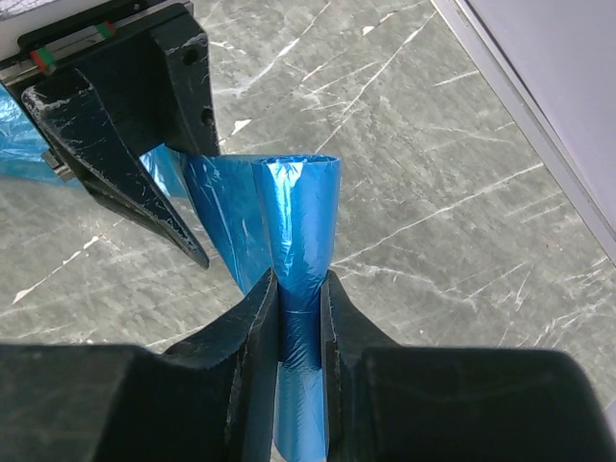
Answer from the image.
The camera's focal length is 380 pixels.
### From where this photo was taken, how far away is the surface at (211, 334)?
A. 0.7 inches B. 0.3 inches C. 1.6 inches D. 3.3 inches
D. 3.3 inches

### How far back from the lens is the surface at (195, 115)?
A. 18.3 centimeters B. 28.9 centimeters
A. 18.3 centimeters

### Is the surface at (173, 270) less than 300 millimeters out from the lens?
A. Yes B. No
B. No

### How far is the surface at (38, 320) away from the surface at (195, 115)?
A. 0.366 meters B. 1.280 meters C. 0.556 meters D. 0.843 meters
A. 0.366 meters

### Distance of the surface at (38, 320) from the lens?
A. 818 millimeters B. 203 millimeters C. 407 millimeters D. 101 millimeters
C. 407 millimeters

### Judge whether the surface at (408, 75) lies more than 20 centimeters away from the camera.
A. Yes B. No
A. Yes

